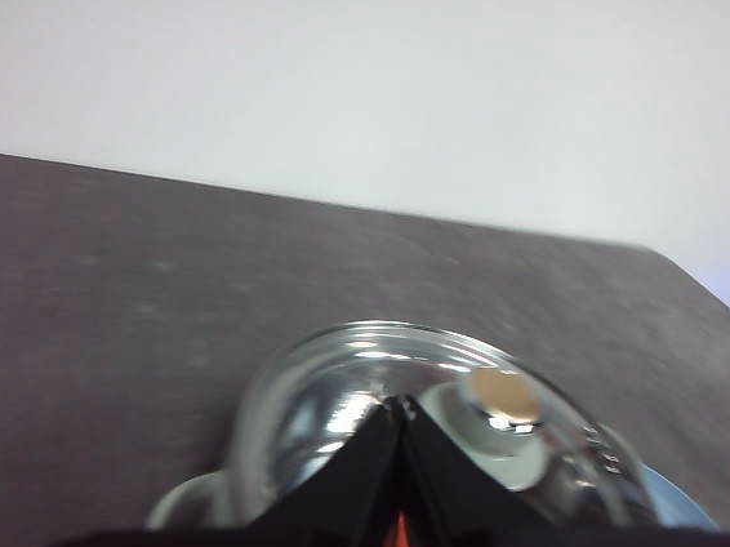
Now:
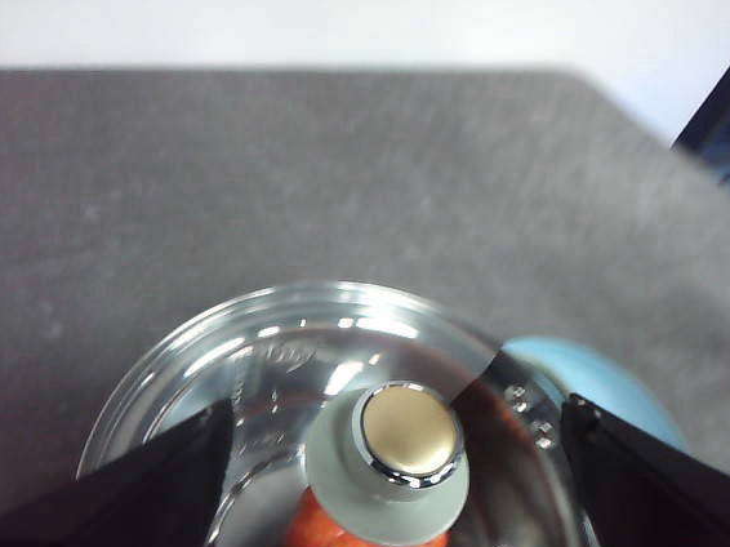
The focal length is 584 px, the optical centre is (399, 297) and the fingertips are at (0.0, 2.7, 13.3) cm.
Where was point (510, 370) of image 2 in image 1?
[582, 415]
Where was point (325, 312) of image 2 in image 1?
[429, 352]
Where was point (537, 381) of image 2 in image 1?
[607, 425]
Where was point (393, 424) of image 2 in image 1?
[491, 388]
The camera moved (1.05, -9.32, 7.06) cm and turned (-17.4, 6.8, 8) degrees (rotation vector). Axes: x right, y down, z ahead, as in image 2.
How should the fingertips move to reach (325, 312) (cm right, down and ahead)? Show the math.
Same point in image 1: (429, 352)
Lens distortion: small
Without the rotation = (429, 352) rotated by (17.4, -6.8, -8) degrees = (354, 173)
Disparity in y = 173 − 312 = -139 px
Pixels from centre = 173 − 297 = -124 px
Depth = (focal length × move down − pixels from centre × move ahead) ÷ disparity = (584 × (-9.32) − (-124) × 7.06) ÷ (-139) = (-5442.88 − (-875.44)) ÷ (-139) = -4567.44 ÷ (-139) = 32.9 cm
Right of the camera = (x − centre x) × depth ÷ focal length = (325 − 399) × 32.9 ÷ 584 = -4.2 cm
Down from the camera = (y − centre y) × depth ÷ focal length = (312 − 297) × 32.9 ÷ 584 = 0.8 cm
Offset = (right, down, depth) − fingertips = (-4.2, 0.8, 32.9) − (0.0, 2.7, 13.3) = (-4.2, -1.9, 19.6) cm
Would the fingertips close on that exact spot? no
